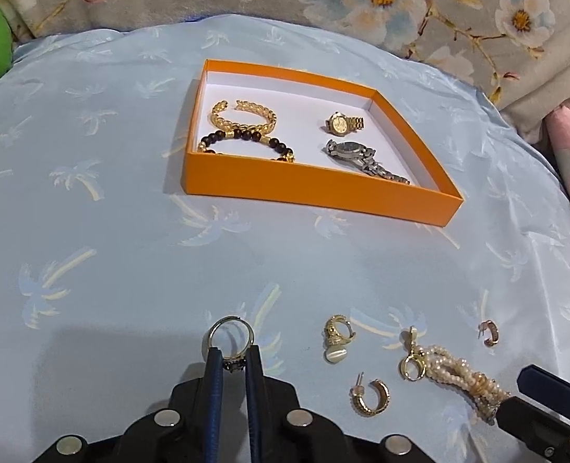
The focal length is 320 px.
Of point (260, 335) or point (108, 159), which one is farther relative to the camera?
point (108, 159)

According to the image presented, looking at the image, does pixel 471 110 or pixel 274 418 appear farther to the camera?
pixel 471 110

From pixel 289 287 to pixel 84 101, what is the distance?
0.919 ft

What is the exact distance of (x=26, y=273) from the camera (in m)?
0.13

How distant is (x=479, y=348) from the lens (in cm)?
16.9

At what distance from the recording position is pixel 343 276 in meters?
0.18

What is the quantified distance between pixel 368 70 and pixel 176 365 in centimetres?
45.7

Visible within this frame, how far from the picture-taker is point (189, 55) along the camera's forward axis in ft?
1.19

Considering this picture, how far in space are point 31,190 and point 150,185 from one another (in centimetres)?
8.7

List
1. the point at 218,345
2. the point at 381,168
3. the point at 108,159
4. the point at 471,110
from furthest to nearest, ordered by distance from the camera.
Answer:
1. the point at 471,110
2. the point at 381,168
3. the point at 108,159
4. the point at 218,345

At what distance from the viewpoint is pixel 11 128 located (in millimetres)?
212

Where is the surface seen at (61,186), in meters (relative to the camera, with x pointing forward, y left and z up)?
(0.175, 0.146, 0.035)

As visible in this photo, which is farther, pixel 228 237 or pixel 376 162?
pixel 376 162

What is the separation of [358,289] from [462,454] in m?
0.11

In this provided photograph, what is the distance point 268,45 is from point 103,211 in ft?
1.15

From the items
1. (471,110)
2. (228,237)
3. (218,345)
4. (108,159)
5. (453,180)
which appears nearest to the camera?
(218,345)

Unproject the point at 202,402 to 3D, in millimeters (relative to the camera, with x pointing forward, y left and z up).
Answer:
(79, 22, -48)

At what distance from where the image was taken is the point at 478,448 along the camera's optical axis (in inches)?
4.79

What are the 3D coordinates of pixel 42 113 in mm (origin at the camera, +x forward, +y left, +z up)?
(237, 231, 129)

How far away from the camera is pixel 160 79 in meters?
0.32

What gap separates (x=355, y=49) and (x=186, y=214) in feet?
1.41

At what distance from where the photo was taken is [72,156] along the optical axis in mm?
198

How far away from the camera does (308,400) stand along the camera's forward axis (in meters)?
0.12
